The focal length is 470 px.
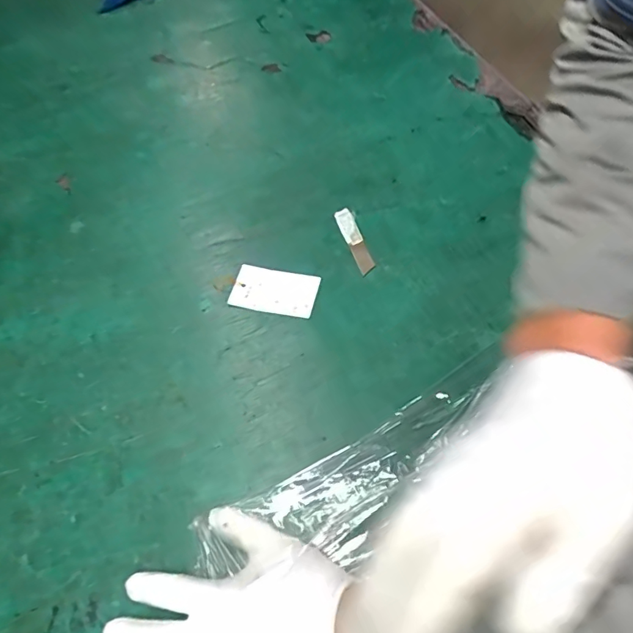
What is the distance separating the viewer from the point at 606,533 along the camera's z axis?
0.187 meters

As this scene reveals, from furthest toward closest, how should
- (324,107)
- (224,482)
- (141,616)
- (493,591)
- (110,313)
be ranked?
(324,107)
(110,313)
(224,482)
(141,616)
(493,591)

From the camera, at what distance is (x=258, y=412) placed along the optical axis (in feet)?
1.437

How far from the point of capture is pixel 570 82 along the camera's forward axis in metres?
0.296

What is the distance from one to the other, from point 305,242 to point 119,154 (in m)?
0.289

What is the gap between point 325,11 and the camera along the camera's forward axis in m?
0.795

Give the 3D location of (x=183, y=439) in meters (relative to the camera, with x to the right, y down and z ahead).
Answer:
(-0.120, 0.111, 0.428)

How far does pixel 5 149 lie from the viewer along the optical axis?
2.032ft

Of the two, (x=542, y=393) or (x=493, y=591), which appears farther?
(x=542, y=393)

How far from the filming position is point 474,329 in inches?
18.66

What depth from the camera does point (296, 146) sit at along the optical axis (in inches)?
25.09

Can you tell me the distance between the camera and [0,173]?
1.961ft

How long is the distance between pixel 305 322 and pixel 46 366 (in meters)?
0.258

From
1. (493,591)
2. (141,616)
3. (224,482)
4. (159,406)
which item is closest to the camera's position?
(493,591)

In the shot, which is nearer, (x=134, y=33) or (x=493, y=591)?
(x=493, y=591)

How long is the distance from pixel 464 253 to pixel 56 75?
633mm

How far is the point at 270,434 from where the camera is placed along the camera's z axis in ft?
1.398

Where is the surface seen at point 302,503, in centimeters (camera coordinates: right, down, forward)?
(-1.2, 15.2, 38.6)

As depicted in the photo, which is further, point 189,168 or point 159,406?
point 189,168

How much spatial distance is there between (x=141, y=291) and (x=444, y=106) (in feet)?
1.544

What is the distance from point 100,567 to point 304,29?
2.602 ft

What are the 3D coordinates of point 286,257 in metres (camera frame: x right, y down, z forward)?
(-0.034, -0.067, 0.537)

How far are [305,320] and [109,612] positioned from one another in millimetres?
292
